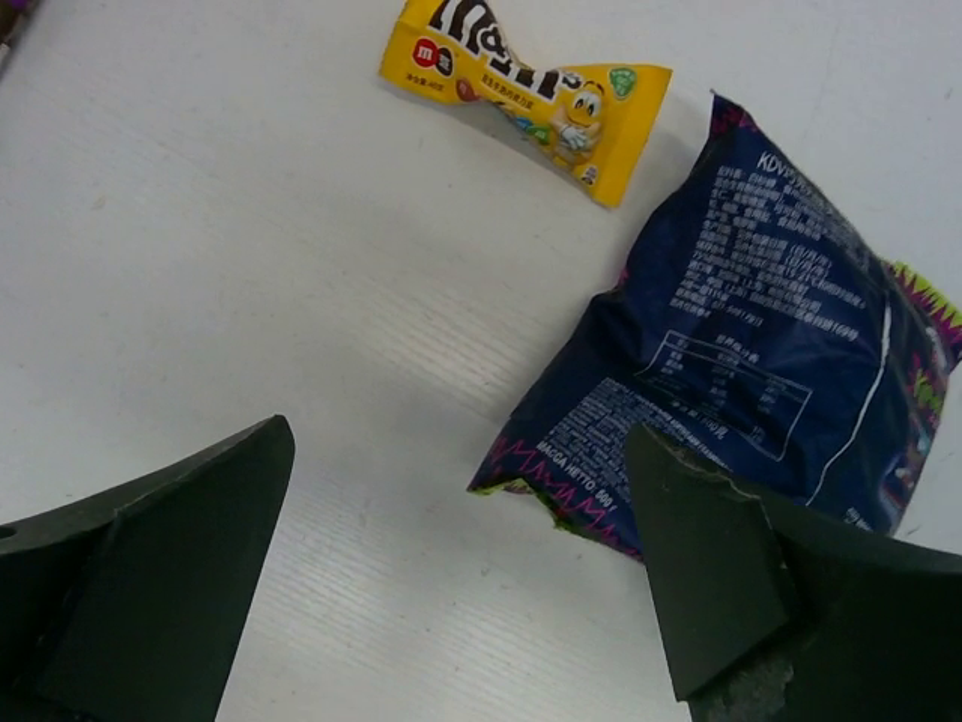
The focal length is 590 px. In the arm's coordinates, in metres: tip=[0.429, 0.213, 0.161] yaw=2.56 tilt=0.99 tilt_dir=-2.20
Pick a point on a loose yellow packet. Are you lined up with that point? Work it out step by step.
Loose yellow packet: pixel (519, 87)
Spot straight below the gripper: (448, 431)
Offset right in the picture ~ 0.030 m
Offset up in the picture ~ 0.154 m
Picture right, in the arm's axes = (cos(yaw), sin(yaw)) = (cos(2.56), sin(2.56)) = (-0.836, 0.549)
Picture up, in the arm's axes = (-sin(yaw), cos(yaw)) = (-0.549, -0.836)
Move = offset right * picture right + offset up * picture up = 0.030 * (-0.836, 0.549) + 0.154 * (-0.549, -0.836) = (-0.110, -0.112) m
New position = tip + move = (0.429, 0.213) + (-0.110, -0.112) = (0.319, 0.101) m
Distance to move = sqrt((-0.110)**2 + (-0.112)**2) = 0.157 m
Lined up (within 0.02 m)? 0.157 >= 0.02, so no
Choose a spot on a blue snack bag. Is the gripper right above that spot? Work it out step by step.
Blue snack bag: pixel (752, 354)
Spot straight below the gripper: (448, 431)
Offset right in the picture ~ 0.122 m
Offset up in the picture ~ 0.031 m
Picture right, in the arm's axes = (cos(yaw), sin(yaw)) = (cos(2.56), sin(2.56)) = (-0.836, 0.549)
Picture up, in the arm's axes = (-sin(yaw), cos(yaw)) = (-0.549, -0.836)
Move = offset right * picture right + offset up * picture up = 0.122 * (-0.836, 0.549) + 0.031 * (-0.549, -0.836) = (-0.119, 0.041) m
New position = tip + move = (0.429, 0.213) + (-0.119, 0.041) = (0.310, 0.254) m
Distance to move = sqrt((-0.119)**2 + 0.041**2) = 0.126 m
Lined up (within 0.02 m)? 0.126 >= 0.02, so no
